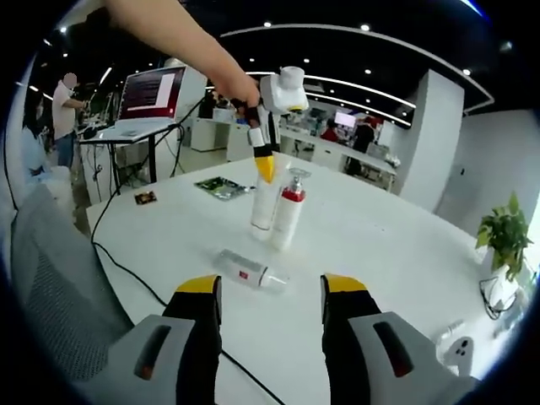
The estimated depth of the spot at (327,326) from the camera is 7 centimeters.
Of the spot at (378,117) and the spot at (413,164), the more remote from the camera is the spot at (378,117).
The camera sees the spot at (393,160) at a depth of 397 centimeters.
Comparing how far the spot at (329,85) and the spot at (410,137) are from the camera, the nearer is the spot at (410,137).
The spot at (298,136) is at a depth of 286 centimeters.
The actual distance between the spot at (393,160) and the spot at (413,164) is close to 250 centimeters.
